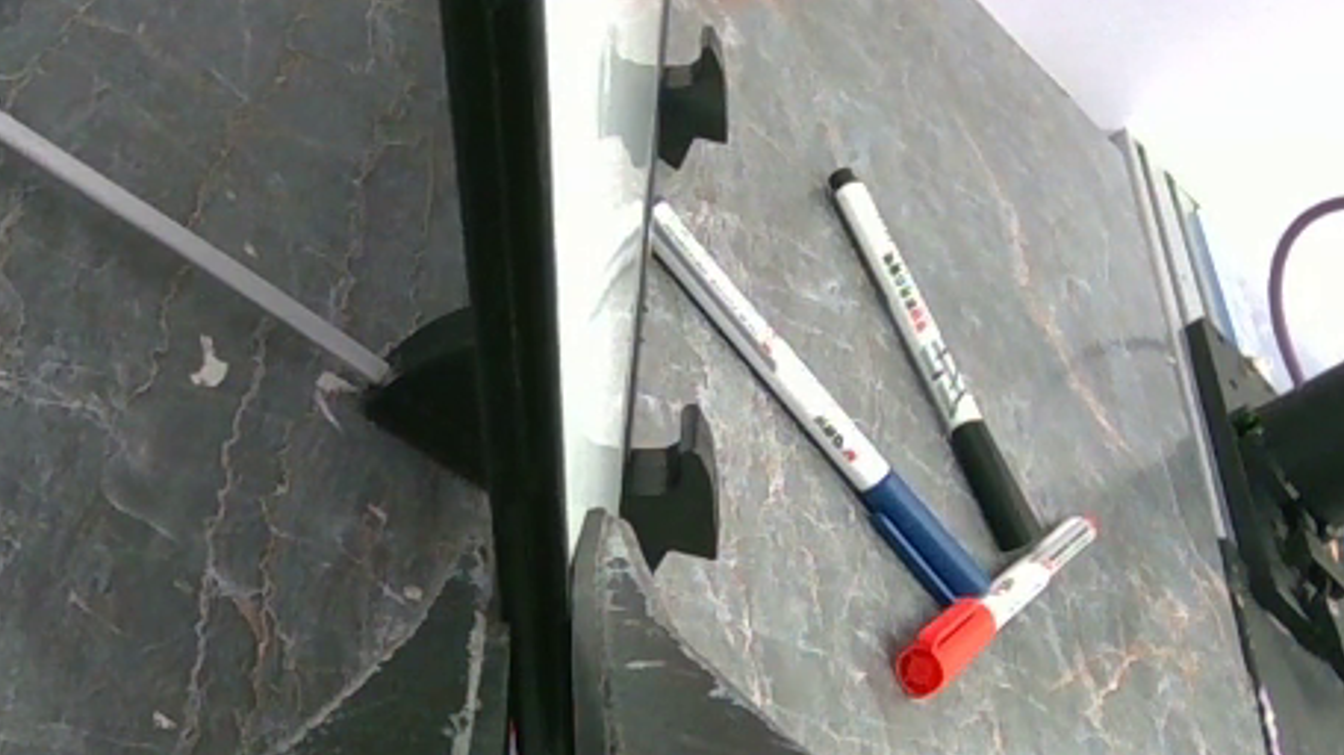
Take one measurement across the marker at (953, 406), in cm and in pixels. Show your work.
Actual size ≈ 13.7 cm
Edges: (834, 175), (1026, 546)
Apparent size = √((1026 - 834)² + (546 - 175)²) = 418 px
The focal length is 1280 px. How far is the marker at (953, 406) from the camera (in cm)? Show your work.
Distance from the camera = focal length · actual size / apparent size = 1280 · 13.7 / 418 = 42.0 cm
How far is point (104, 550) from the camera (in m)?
0.187
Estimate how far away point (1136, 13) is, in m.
0.761
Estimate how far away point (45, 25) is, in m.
0.236
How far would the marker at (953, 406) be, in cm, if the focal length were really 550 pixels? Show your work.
Distance from the camera = focal length · actual size / apparent size = 550 · 13.7 / 418 = 18.0 cm
